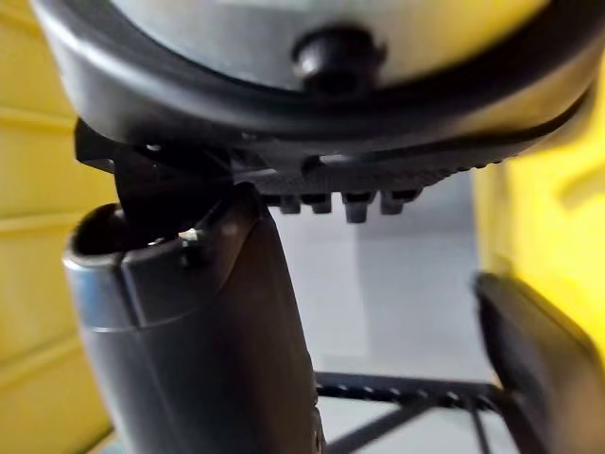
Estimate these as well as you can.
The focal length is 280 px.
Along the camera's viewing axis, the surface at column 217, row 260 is 5 cm out.
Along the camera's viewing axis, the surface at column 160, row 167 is 7 cm out.
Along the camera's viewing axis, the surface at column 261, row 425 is 6 cm out.
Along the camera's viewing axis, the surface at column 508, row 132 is 7 cm out.
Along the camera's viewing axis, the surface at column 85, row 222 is 6 cm out.
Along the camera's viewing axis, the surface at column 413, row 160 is 7 cm out.
